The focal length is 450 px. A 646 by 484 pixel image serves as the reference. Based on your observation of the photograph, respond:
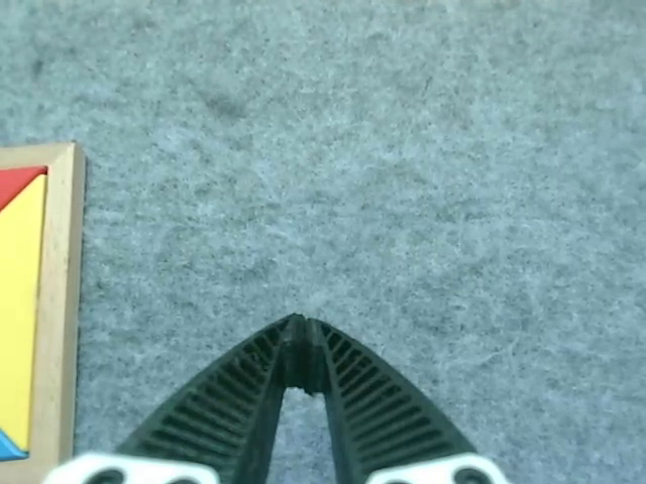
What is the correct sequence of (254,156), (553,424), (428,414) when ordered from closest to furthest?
(428,414) < (553,424) < (254,156)

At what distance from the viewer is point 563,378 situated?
0.504 ft

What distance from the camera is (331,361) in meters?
0.10

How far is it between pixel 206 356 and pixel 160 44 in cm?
13.0

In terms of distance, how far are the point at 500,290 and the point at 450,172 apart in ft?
0.16

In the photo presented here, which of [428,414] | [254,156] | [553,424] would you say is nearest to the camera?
[428,414]

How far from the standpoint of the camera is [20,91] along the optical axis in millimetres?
186

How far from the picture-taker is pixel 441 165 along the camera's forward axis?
0.18m

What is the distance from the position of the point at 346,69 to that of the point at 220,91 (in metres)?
0.05

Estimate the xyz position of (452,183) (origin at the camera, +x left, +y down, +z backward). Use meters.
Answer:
(-0.045, -0.023, -0.174)

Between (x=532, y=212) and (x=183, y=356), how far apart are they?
0.14 m

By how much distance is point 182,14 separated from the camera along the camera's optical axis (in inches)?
7.74

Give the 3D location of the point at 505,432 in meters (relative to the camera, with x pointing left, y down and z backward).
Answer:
(-0.056, 0.062, -0.150)

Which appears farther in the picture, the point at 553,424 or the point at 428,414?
the point at 553,424

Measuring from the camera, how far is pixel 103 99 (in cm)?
18.5

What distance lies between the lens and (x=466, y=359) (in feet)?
0.51

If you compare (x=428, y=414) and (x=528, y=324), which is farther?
(x=528, y=324)

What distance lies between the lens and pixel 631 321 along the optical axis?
159mm

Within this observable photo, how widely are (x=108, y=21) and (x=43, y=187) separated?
0.08 metres

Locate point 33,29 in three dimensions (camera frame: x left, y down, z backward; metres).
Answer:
(0.129, -0.091, -0.194)

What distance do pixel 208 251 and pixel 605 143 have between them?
0.16 m

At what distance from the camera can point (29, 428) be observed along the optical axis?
0.14 m
